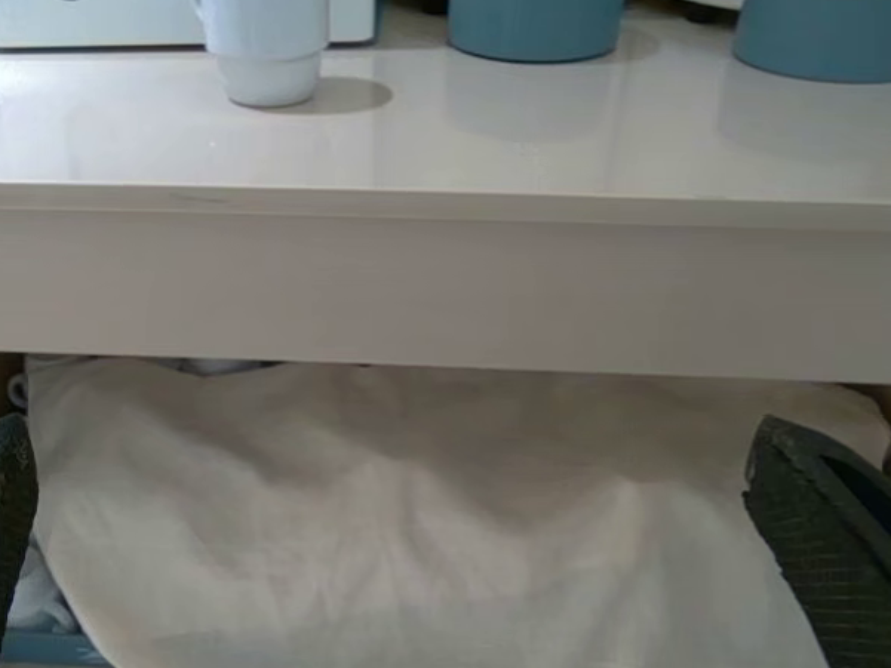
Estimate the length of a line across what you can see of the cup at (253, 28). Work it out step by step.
True span ≈ 7.0 cm
Opposite edges: (207, 32), (328, 22)
Span in pixels = √((328 − 207)² + (32 − 22)²) = 121 px
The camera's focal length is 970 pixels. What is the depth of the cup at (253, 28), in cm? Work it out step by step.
Depth = focal length × true span ÷ span in pixels = 970 × 7.0 ÷ 121 = 56.1 cm
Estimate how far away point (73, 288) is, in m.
0.533
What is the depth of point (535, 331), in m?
0.521
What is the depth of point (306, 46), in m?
0.561
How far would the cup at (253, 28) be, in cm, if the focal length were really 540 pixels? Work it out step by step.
Depth = focal length × true span ÷ span in pixels = 540 × 7.0 ÷ 121 = 31.2 cm
